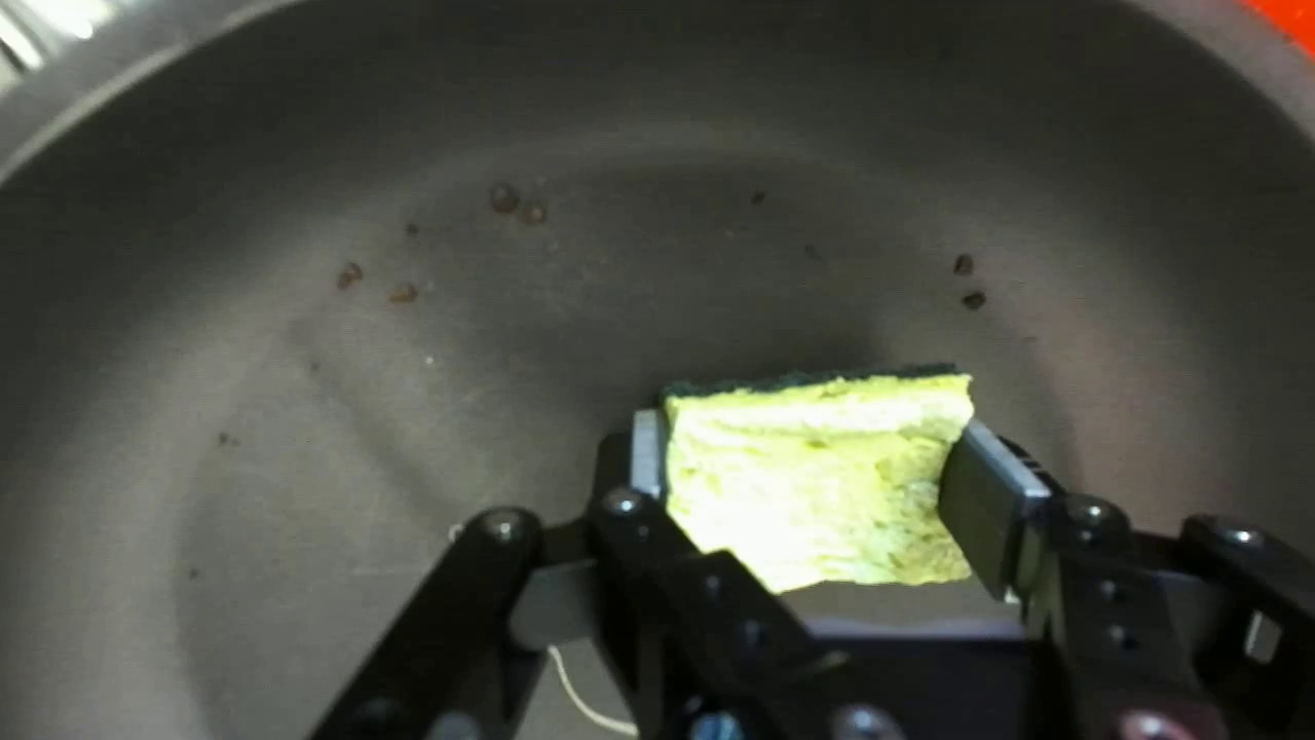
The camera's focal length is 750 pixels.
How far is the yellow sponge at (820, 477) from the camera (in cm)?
16.2
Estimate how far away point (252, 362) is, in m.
0.15
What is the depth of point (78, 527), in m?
0.16
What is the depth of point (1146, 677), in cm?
8.0
